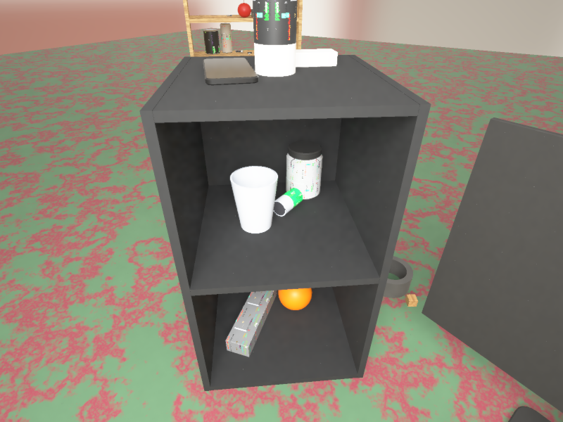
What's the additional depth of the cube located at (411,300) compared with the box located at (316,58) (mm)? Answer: 279
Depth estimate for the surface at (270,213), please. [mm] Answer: 597
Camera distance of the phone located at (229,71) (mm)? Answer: 468
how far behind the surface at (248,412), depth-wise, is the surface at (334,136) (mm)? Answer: 97
